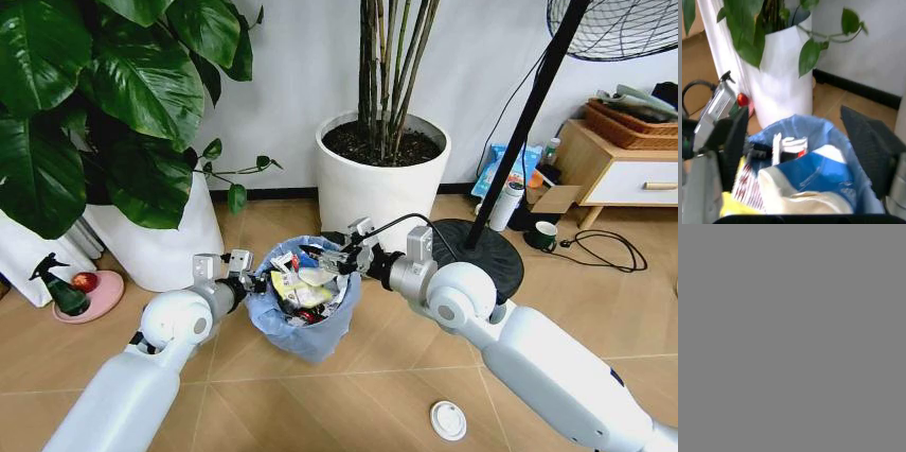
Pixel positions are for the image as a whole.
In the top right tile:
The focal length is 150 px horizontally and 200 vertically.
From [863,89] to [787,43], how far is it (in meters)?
0.557

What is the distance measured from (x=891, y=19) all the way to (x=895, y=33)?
0.051 m

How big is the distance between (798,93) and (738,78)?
46.6 cm

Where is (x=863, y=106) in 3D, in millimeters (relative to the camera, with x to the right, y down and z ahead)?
(401, -23, 904)

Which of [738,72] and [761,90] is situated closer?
[761,90]

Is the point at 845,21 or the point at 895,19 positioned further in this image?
the point at 895,19

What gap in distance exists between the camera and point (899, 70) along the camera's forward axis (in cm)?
77.8

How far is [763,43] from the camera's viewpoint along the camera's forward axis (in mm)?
487

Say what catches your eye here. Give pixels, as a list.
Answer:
- bin [794,125]

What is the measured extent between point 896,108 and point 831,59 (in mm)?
422

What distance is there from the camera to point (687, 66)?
0.958m

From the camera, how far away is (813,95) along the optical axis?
1033mm

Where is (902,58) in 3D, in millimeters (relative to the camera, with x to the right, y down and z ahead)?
(511, -189, 750)

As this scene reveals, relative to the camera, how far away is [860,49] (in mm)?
868

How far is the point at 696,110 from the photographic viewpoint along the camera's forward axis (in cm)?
109.9

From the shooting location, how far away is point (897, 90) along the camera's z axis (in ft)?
2.660

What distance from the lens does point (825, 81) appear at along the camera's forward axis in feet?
3.612

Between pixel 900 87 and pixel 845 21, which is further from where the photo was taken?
pixel 900 87
